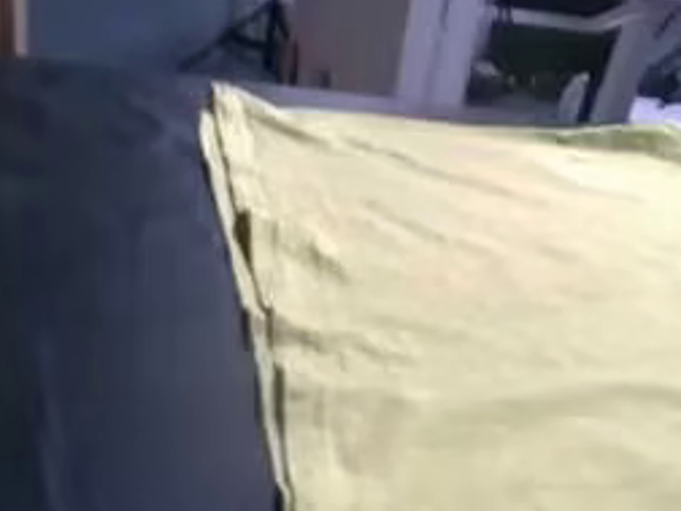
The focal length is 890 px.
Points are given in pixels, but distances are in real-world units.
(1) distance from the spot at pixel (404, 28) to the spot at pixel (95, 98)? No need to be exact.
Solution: 80 cm
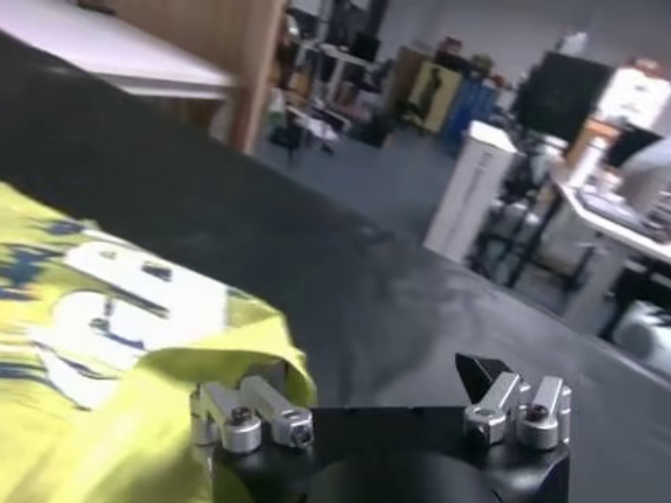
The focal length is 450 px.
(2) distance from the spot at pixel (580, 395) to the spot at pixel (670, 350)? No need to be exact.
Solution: 234 cm
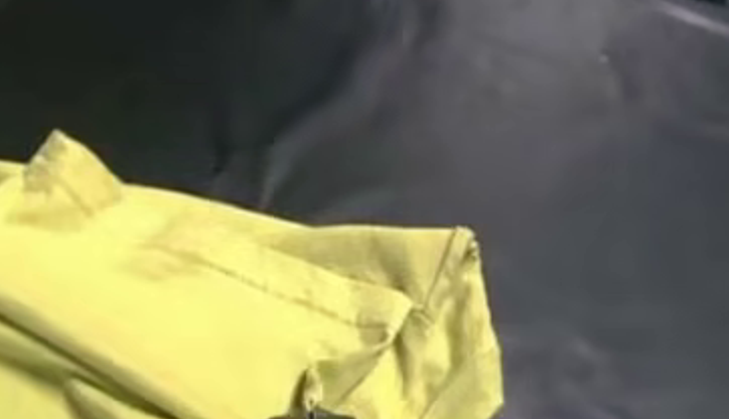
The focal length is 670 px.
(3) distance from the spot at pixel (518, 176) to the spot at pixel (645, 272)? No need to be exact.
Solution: 8 cm
